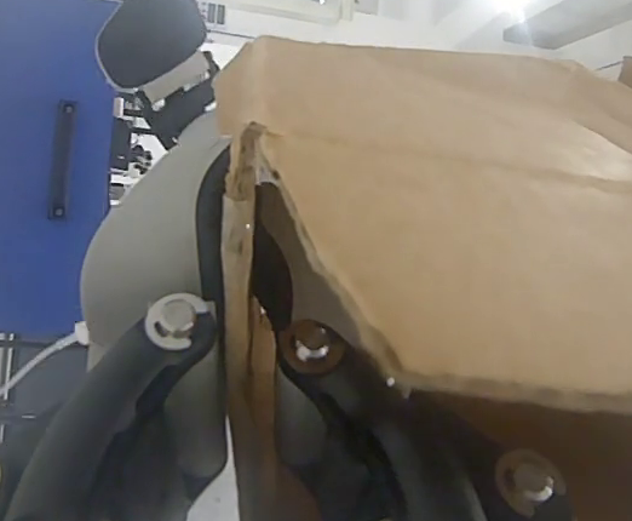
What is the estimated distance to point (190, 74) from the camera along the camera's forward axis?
290mm

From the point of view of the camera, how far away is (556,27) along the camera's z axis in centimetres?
542.7

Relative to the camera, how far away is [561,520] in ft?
0.255

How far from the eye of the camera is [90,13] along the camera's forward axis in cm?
63.8

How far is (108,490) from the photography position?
0.073m

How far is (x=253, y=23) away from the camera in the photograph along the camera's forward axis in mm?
5874

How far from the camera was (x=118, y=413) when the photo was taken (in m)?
0.079

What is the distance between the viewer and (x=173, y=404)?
3.52 inches

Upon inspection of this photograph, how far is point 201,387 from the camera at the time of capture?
91 mm
